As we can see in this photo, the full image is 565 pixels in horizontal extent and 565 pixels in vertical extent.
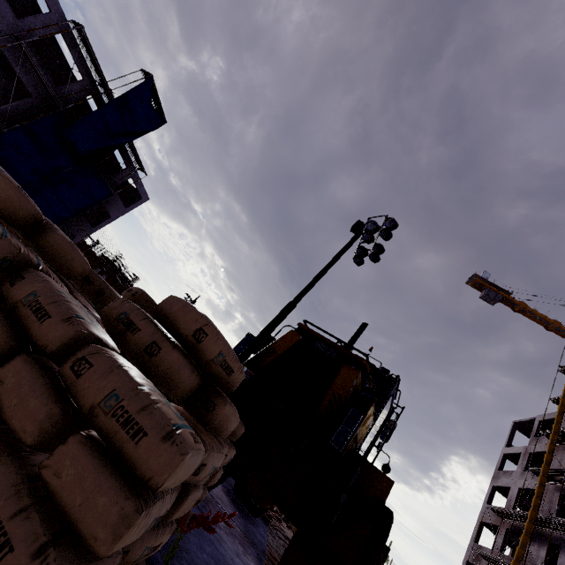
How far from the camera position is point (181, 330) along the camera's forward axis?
4.50ft

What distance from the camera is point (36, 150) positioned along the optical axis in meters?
21.3

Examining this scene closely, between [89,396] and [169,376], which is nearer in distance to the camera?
[89,396]

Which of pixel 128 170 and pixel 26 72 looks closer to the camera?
pixel 26 72

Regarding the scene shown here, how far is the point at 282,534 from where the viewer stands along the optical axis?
29.2ft

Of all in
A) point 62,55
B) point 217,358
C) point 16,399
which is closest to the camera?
point 16,399

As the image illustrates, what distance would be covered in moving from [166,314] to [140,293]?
163 cm

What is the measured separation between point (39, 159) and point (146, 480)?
1161 inches

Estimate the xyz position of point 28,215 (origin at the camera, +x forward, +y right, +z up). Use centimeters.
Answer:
(178, -160, 42)

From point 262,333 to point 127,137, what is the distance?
2513 centimetres

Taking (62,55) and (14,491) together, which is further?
(62,55)

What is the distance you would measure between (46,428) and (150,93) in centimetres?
3158

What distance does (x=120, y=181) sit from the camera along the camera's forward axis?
1160 inches

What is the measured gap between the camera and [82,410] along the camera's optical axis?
39.6 inches

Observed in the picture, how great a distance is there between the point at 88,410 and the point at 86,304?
122 centimetres

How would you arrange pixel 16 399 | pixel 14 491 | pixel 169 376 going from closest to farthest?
pixel 14 491
pixel 16 399
pixel 169 376

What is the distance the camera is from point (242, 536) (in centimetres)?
548

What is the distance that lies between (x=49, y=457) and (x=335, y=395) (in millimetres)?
3243

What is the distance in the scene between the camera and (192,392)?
4.87 ft

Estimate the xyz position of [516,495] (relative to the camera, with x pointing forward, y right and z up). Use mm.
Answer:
(27969, 23118, -21108)

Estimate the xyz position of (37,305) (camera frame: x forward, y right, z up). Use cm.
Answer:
(123, -107, -10)

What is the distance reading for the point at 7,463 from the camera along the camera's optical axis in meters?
0.92

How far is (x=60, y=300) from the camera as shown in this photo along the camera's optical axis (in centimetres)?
127
